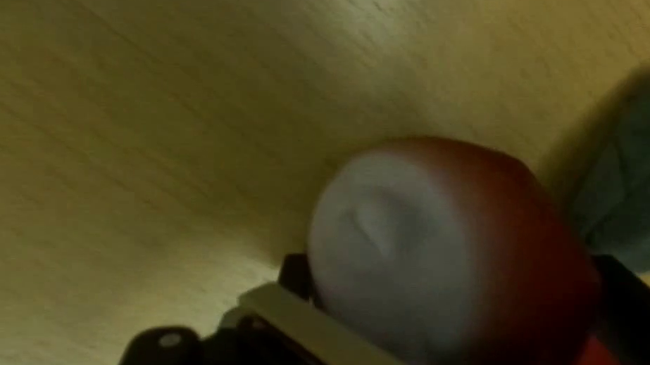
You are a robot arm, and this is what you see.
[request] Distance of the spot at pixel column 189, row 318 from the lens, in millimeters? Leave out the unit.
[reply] 178
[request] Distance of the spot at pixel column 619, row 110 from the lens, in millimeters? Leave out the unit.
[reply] 192
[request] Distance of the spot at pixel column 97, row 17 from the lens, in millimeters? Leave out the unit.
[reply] 152
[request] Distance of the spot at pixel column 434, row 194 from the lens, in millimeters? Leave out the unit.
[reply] 131
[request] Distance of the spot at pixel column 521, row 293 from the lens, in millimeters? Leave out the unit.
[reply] 122
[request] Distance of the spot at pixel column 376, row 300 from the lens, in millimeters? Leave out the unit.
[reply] 129
